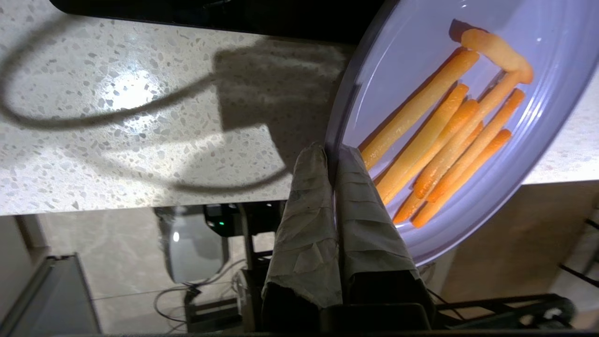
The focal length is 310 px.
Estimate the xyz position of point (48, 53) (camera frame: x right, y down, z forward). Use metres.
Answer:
(-0.110, -0.053, 0.131)

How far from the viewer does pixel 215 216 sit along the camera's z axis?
93.0 cm

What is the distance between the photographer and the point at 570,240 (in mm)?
1703

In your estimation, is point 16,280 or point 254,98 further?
point 16,280

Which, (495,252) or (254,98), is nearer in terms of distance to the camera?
(254,98)

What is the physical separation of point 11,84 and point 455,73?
21.1 centimetres

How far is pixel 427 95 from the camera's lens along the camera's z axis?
157mm

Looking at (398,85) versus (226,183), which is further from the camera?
(226,183)

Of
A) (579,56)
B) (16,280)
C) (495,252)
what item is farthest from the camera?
(495,252)

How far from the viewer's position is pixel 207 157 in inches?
6.76

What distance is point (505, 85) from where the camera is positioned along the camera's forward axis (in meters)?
0.18

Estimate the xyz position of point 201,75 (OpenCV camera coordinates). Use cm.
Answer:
(-5.0, -5.0, 15.2)

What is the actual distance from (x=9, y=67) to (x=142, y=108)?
0.05 metres

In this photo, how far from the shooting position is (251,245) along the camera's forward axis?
0.84 meters

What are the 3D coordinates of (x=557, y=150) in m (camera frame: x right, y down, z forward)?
(0.215, -0.020, 0.251)

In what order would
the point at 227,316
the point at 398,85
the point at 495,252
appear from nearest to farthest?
the point at 398,85 → the point at 227,316 → the point at 495,252

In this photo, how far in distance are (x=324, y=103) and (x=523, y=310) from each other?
45.2 centimetres

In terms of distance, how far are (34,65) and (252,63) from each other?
0.10 metres

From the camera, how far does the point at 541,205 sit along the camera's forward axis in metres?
1.50

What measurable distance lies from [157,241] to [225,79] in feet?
3.75

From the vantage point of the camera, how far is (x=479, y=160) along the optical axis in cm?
19.8

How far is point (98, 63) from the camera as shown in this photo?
0.14m

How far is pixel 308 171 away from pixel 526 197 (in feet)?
5.66
